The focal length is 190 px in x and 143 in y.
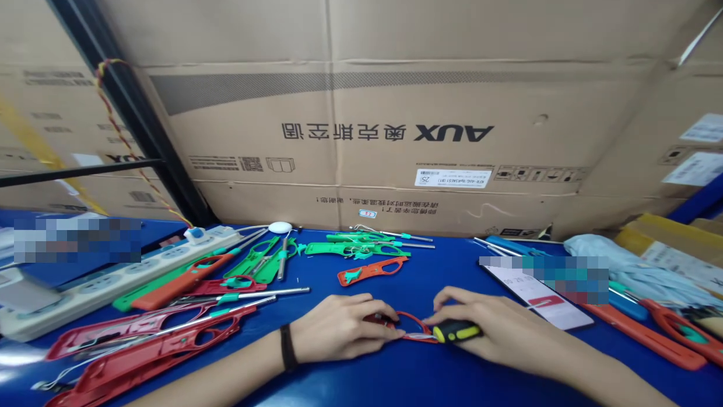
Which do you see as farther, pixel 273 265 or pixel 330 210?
pixel 330 210

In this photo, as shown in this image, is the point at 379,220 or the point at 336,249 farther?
the point at 379,220

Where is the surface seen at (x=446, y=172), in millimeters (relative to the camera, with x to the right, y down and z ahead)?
(173, -83, 378)

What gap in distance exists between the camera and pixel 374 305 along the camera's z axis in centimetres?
23.2

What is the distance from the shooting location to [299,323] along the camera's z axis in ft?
0.735

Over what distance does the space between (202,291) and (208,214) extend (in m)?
0.306

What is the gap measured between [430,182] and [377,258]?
0.242 metres

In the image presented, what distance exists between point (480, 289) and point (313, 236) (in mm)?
382

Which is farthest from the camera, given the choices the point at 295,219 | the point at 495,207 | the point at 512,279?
the point at 295,219

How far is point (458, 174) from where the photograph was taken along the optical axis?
14.89 inches

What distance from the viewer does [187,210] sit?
48.8 cm

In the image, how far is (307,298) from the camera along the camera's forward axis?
30.9cm

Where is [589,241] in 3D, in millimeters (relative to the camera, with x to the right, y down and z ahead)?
(514, 113, 412)

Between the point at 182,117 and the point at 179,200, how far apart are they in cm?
25.2

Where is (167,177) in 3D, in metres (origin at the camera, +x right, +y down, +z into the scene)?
(-0.446, -0.080, 0.441)

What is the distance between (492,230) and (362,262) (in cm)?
35.1

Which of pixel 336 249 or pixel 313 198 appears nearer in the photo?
pixel 336 249

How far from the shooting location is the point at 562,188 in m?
0.392

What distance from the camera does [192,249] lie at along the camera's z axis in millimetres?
391

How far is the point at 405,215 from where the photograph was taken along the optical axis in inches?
17.99

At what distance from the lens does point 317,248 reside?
1.375ft

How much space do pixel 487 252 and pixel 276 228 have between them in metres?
0.519

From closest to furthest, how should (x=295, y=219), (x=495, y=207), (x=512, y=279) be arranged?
(x=512, y=279)
(x=495, y=207)
(x=295, y=219)
